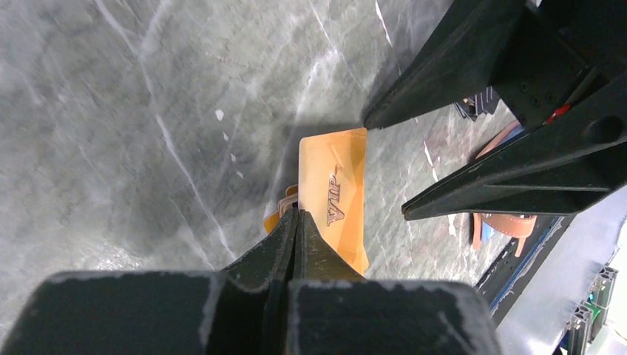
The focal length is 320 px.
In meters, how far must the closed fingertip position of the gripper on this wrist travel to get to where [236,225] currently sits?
0.034

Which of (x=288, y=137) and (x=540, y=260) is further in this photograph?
(x=540, y=260)

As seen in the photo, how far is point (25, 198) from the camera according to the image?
10.9 centimetres

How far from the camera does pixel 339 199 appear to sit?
0.161 m

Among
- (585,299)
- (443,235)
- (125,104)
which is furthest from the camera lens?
(585,299)

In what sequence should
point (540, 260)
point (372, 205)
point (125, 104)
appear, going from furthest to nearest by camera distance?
point (540, 260) > point (372, 205) > point (125, 104)

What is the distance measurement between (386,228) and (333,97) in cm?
10.6

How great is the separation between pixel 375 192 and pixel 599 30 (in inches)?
5.11

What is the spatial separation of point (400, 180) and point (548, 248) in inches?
14.23

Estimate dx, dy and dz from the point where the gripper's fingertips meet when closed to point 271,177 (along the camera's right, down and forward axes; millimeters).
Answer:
(-15, -19, 13)

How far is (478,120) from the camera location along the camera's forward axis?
0.828 ft

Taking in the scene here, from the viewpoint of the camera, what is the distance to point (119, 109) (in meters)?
0.117

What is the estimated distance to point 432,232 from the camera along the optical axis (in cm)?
26.5

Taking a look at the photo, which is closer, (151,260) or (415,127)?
(151,260)

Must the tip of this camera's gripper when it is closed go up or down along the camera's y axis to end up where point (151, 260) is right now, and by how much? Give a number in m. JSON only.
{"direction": "down", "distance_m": 0.019}

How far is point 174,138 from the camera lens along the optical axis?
0.427 feet

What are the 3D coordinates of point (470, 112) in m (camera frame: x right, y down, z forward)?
(0.116, -0.049, 0.234)

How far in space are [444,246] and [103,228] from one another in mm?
259

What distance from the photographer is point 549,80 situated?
14.7cm

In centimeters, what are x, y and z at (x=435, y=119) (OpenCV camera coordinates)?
(8.5, -4.2, 22.2)

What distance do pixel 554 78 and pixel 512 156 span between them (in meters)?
0.056

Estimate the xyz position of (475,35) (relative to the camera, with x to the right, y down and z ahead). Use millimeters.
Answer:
(75, -66, 146)

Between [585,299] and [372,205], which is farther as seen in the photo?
[585,299]

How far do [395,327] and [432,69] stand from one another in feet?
0.494

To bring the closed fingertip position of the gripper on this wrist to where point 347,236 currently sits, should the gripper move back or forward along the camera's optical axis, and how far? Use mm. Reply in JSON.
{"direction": "forward", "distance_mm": 21}

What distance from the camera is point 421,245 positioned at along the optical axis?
0.861 feet

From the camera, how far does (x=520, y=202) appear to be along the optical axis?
0.149 meters
